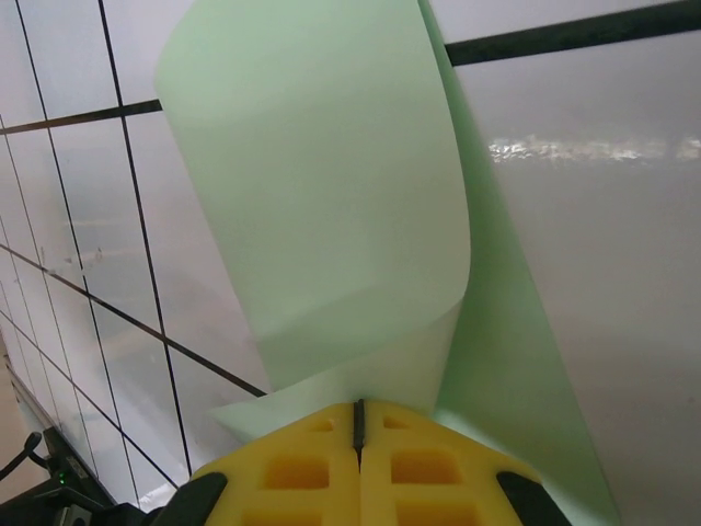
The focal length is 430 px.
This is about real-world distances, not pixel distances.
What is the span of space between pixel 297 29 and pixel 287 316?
77mm

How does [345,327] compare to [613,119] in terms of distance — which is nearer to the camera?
[613,119]

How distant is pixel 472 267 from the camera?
8.6 centimetres

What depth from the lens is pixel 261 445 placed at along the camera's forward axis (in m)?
0.07

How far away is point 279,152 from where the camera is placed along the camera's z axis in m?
0.11

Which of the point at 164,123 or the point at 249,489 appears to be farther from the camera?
the point at 164,123

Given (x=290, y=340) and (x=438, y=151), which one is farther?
(x=290, y=340)

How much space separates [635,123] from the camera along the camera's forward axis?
0.06m

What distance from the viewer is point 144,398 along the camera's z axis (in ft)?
0.80

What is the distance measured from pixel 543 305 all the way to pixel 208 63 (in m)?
0.11

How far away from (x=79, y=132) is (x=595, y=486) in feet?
0.79

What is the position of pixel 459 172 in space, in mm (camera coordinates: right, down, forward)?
(21, -18, 82)

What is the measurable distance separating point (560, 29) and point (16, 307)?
54.6 centimetres

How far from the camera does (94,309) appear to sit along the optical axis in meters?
0.26

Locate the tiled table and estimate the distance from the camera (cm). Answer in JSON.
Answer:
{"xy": [613, 241], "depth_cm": 6.8}

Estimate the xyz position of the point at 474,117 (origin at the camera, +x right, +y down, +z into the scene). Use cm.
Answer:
(2.3, -2.7, 7.8)

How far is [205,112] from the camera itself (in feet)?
0.43

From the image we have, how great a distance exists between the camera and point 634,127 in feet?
0.20
